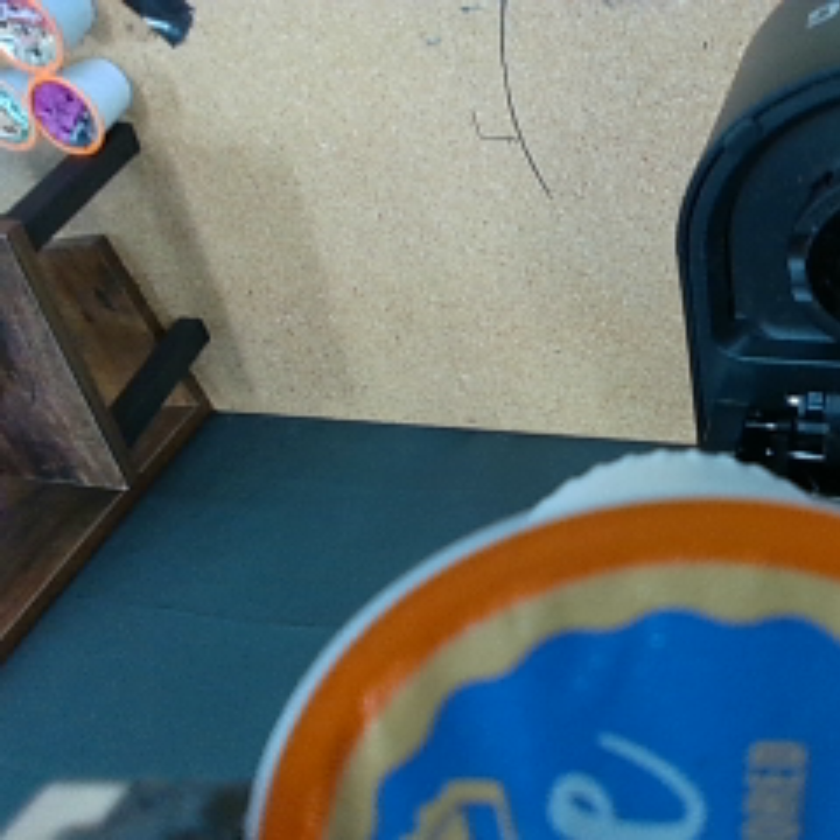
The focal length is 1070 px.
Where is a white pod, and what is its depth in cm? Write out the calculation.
Pixel: (78, 103)
Edge pixels: (38, 127), (132, 88)
Span in pixels = sqrt((132 - 38)^2 + (127 - 88)^2) = 102 px
True span ≈ 6.0 cm
Depth = focal length * true span / span in pixels = 1070 * 6.0 / 102 = 62.9 cm
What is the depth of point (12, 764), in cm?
62.1
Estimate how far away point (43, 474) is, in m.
0.718
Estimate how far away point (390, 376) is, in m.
0.778
